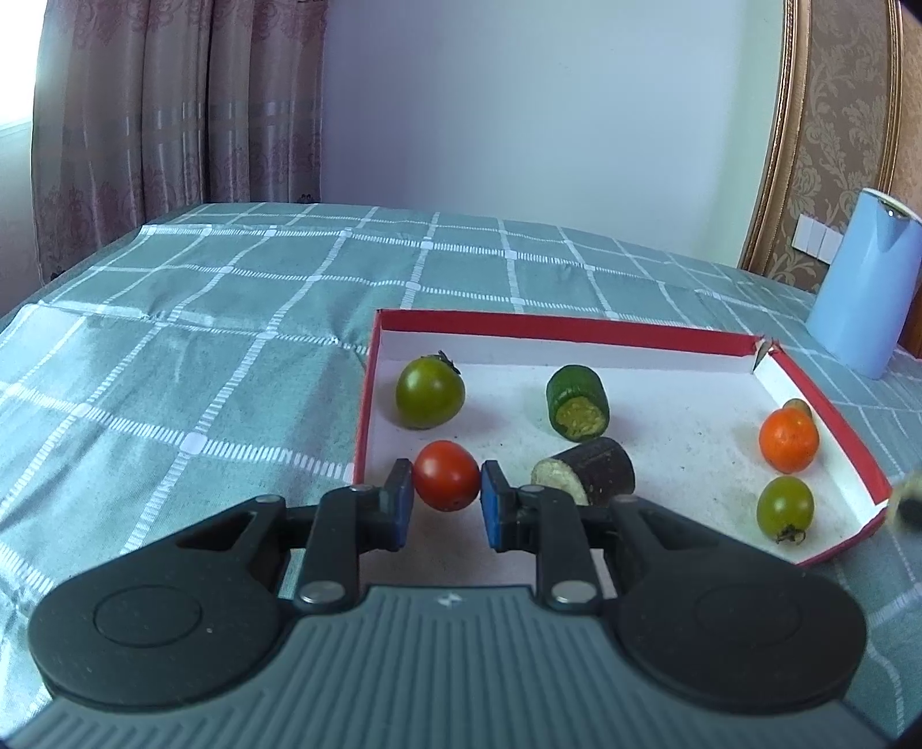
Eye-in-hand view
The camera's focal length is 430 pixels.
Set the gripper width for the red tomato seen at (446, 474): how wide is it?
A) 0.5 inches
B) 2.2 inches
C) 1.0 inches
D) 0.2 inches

C

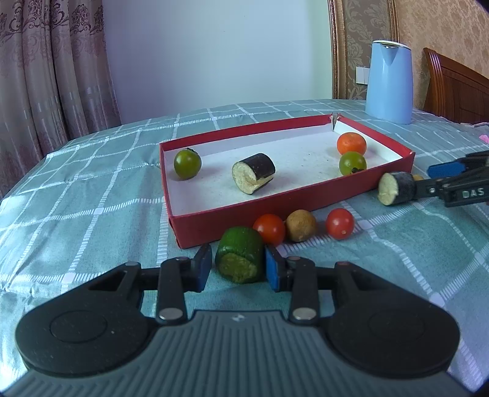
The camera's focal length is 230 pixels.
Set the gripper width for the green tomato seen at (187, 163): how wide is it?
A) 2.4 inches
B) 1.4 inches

B

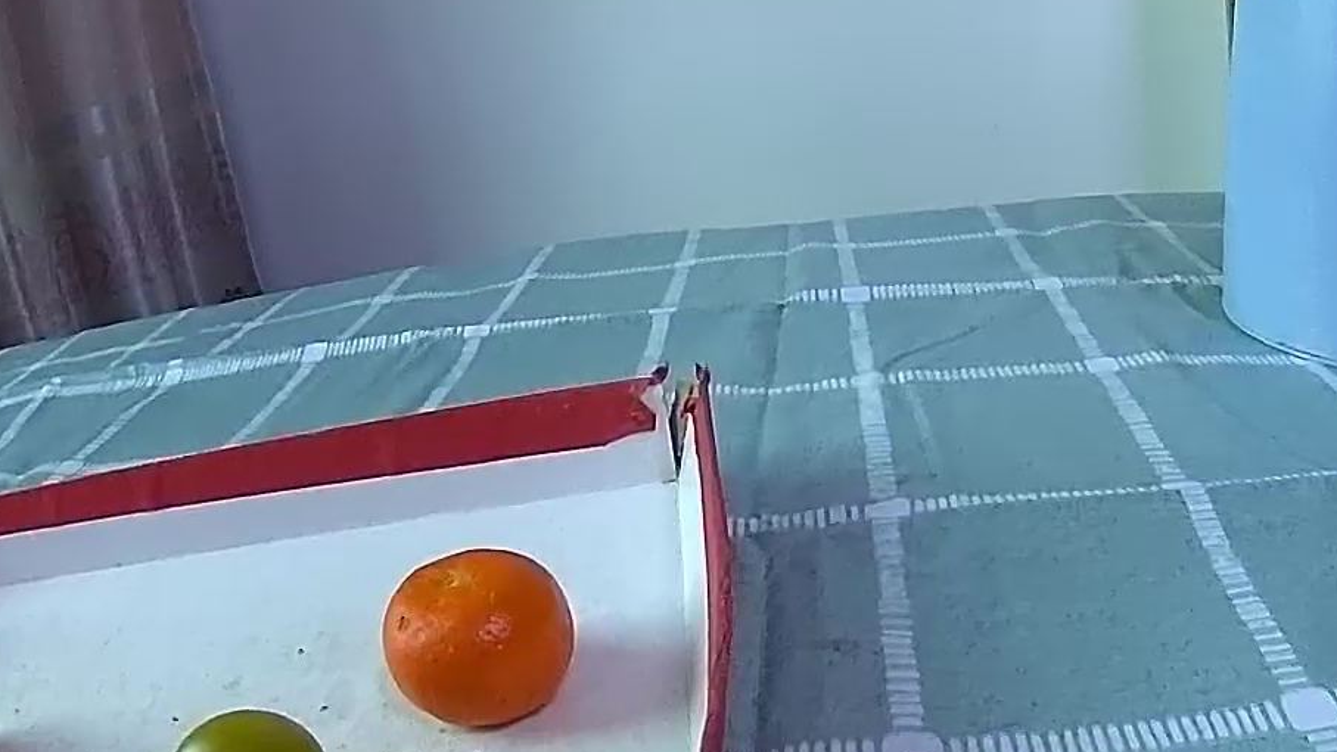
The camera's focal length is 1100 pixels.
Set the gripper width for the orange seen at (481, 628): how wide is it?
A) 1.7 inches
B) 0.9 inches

A

